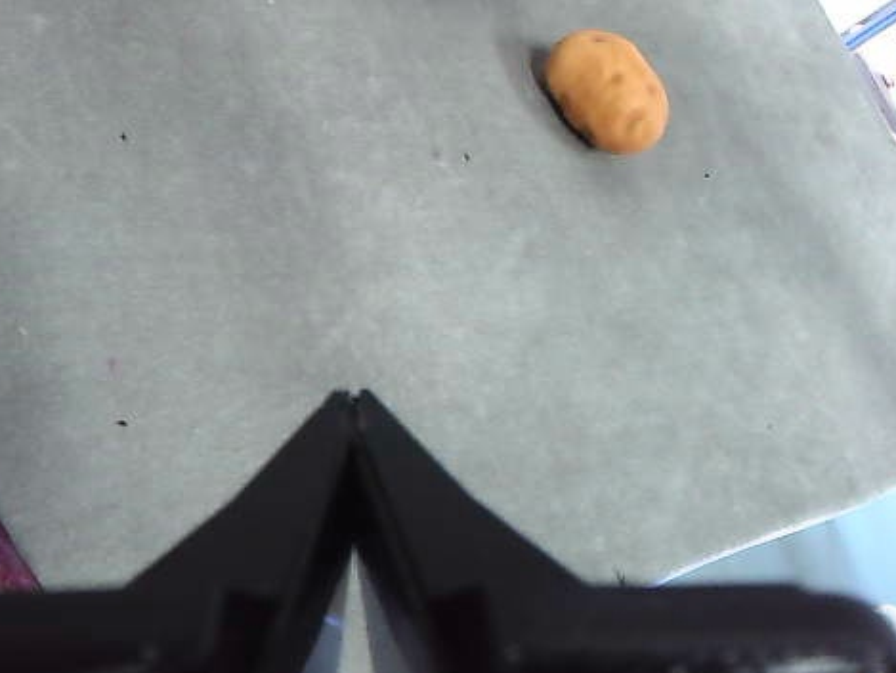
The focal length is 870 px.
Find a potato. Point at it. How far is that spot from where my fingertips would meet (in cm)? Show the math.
Where the fingertips would meet: pixel (357, 452), depth: about 12.3 cm
Potato: pixel (606, 88), depth: about 56.1 cm
Ahead = object depth - fingertip depth = 56.1 - 12.3 = 43.8 cm
Right of the fingertips: about 16.4 cm
Down from the fingertips: about -13.0 cm
Total distance = sqrt(ahead^2 + right^2 + down^2) = sqrt(43.8^2 + 16.4^2 + (-13.0)^2) = 48.5 cm
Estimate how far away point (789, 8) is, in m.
0.90
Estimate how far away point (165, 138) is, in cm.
41.3
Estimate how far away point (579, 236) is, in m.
0.55
